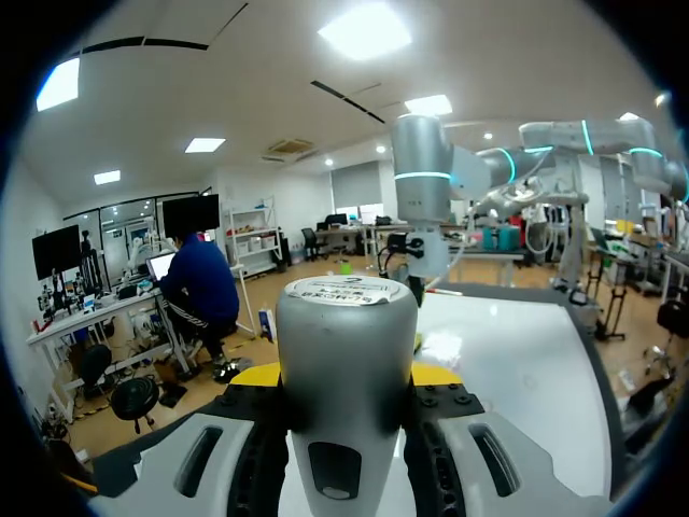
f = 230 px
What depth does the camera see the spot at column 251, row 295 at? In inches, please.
135.4 in
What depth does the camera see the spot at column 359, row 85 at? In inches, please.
80.6 in
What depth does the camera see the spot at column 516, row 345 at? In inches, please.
14.8 in
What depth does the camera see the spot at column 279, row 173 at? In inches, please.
199.7 in
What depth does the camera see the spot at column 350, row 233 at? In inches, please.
222.2 in
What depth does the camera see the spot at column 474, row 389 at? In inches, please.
11.7 in
